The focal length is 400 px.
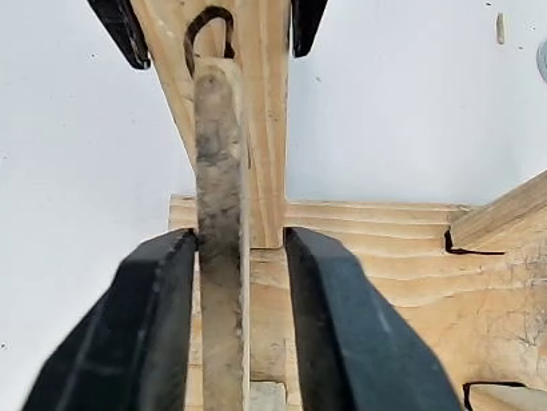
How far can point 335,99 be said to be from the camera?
0.287m

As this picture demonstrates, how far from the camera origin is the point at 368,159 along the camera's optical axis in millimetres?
276

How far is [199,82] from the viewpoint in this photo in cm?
9.0

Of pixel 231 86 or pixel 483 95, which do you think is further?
pixel 483 95

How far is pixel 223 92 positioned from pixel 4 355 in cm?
21.6

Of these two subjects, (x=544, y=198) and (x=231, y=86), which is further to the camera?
(x=544, y=198)

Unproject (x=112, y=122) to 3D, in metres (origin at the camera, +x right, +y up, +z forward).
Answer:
(-0.106, 0.055, 0.260)

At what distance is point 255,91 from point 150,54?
0.094ft

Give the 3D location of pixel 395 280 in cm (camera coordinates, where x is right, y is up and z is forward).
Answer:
(6.6, -4.1, 22.7)

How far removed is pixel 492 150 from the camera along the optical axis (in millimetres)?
293

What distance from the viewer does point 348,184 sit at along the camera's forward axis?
26.7cm

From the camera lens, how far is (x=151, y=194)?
25.1 centimetres

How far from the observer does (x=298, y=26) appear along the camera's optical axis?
4.03 inches

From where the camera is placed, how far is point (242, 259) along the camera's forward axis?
0.316 feet

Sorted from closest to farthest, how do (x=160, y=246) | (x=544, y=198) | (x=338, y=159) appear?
(x=160, y=246) → (x=544, y=198) → (x=338, y=159)

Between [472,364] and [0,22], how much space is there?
0.362 metres

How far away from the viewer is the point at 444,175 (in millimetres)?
280

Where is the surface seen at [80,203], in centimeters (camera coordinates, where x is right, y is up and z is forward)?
(-12.0, 0.1, 24.3)

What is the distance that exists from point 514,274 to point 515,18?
20.7 cm

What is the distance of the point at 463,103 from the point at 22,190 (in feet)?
0.988

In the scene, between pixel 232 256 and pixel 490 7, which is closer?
pixel 232 256

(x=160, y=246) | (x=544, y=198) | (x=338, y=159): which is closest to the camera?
(x=160, y=246)

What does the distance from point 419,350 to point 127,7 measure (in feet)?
0.310
